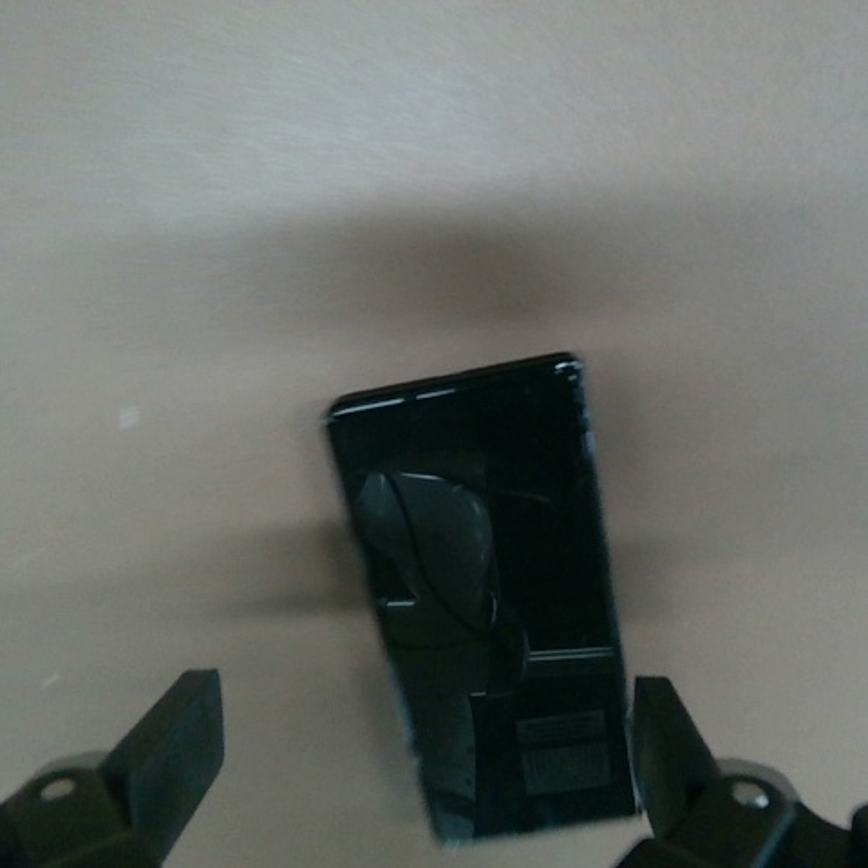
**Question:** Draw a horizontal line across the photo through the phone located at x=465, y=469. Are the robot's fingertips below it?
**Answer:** Yes.

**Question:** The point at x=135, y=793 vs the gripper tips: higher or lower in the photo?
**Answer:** The point at x=135, y=793 is lower in the photo.

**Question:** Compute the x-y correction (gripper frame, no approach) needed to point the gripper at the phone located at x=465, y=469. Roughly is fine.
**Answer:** You'd move 1 cm to the right and 5 cm up.

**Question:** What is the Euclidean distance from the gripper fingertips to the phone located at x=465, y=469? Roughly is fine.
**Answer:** Around 6 cm, I'd say.

